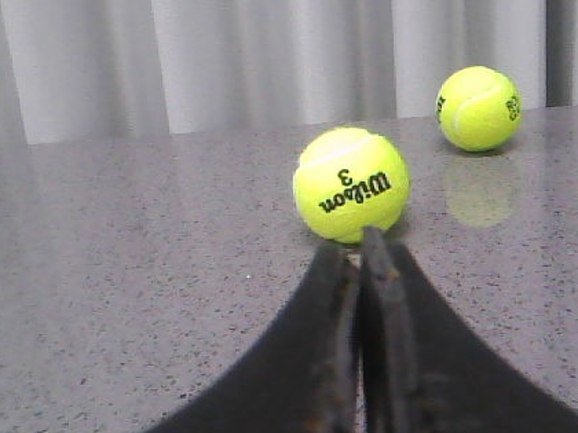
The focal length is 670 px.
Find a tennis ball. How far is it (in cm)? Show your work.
Pixel: (351, 182)
Opposite edges: (298, 207), (402, 159)
Span in the image = sqrt((402 - 298)^2 + (207 - 159)^2) = 115 px
True span ≈ 6.6 cm
Distance = focal length * true span / span in the image = 670 * 6.6 / 115 = 38.5 cm
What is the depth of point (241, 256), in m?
0.397
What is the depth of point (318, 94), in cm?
67.3
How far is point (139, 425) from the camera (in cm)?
26.2
